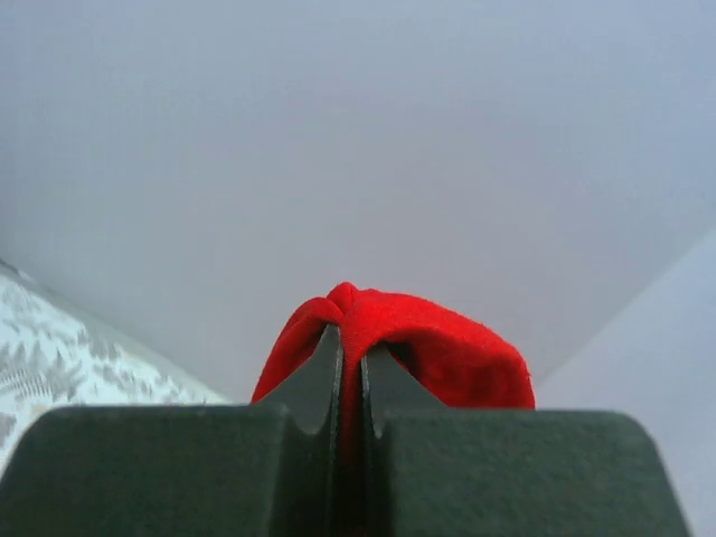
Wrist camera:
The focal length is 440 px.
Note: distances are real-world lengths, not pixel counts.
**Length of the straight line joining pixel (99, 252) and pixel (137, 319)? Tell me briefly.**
Around 13.2 centimeters, point to point.

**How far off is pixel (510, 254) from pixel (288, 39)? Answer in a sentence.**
I get 35.8 centimeters.

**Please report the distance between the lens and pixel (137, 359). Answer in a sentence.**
The camera is 72.7 centimeters from pixel (137, 359).

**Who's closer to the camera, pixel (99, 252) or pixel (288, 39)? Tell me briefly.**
Pixel (288, 39), I think.

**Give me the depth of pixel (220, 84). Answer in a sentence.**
It's about 52.6 centimeters away.

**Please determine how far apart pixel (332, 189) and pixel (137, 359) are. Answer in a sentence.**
That's roughly 45.3 centimeters.

